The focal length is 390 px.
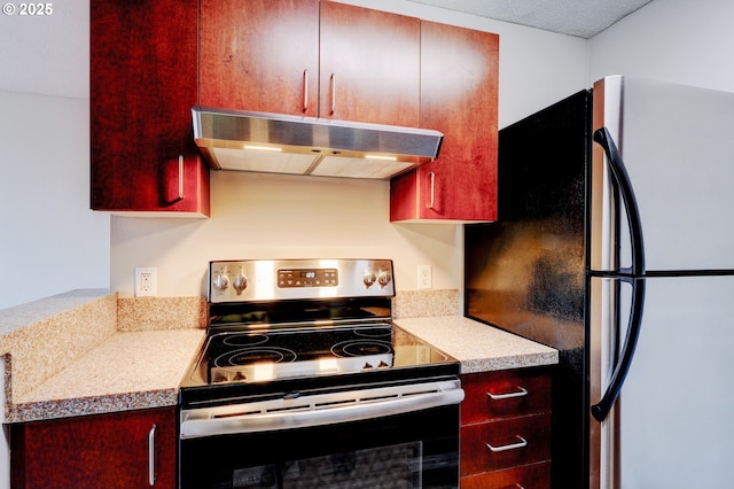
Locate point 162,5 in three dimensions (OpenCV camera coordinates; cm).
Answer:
(-67, -78, 126)

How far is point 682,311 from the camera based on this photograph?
4.16ft

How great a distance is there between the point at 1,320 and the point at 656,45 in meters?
2.76

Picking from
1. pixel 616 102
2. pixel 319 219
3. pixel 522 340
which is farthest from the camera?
pixel 319 219

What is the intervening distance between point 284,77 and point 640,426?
164cm

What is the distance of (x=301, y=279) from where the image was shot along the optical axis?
1657 mm

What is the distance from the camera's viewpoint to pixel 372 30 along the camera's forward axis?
1.44 metres

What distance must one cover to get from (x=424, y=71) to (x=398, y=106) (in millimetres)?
185

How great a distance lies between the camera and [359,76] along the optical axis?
1420 mm

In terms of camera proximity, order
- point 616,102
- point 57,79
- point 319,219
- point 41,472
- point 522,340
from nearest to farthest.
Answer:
point 41,472 < point 616,102 < point 522,340 < point 319,219 < point 57,79

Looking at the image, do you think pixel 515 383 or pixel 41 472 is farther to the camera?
pixel 515 383

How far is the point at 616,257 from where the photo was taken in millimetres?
1192

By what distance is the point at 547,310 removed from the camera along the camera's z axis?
1.43 metres

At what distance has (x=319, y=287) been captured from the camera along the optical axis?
1.68 meters

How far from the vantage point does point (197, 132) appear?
1.13m

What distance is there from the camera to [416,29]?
1.50 meters

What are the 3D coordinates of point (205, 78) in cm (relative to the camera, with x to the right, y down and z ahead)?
(-54, -55, 128)

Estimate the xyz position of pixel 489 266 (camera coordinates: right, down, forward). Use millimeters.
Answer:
(560, 103, 1771)

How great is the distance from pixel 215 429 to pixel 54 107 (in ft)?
12.4

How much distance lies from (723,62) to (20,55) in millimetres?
4033

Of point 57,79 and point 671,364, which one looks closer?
point 671,364

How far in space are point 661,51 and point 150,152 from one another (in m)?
2.28

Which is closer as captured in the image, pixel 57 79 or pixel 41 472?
pixel 41 472
